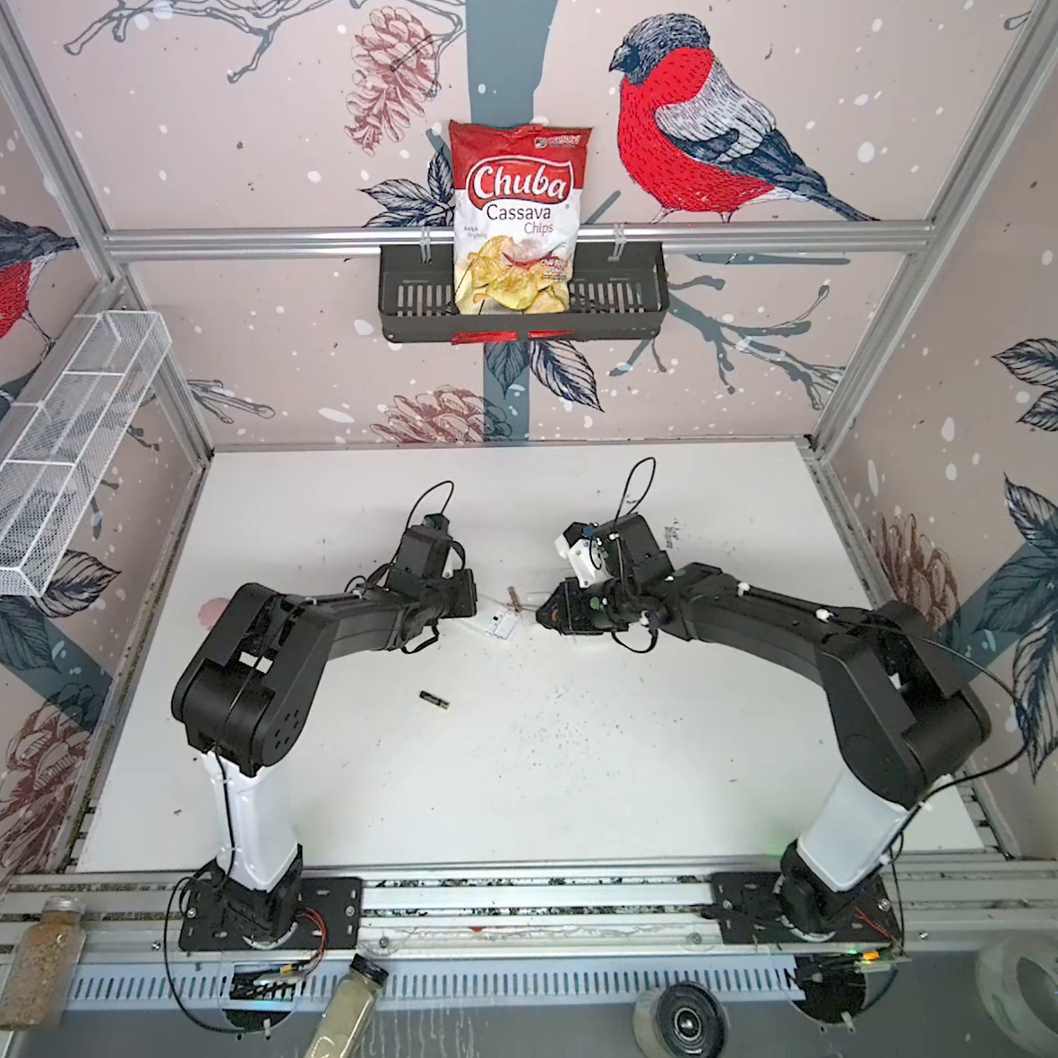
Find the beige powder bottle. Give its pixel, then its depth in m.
(344, 1025), 0.650 m
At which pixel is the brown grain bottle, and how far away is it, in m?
(33, 995), 0.665 m
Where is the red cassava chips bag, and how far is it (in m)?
(518, 188), 0.842 m
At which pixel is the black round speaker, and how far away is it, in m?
(675, 1019), 0.595 m
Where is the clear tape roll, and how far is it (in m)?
(1038, 993), 0.712 m
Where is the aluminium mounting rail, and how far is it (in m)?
(548, 912), 0.756 m
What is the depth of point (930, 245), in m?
0.95
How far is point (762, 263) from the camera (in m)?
1.01
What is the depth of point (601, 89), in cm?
83.6
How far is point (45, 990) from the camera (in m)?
0.67
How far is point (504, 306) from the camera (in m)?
0.89
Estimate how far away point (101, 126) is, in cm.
85.1
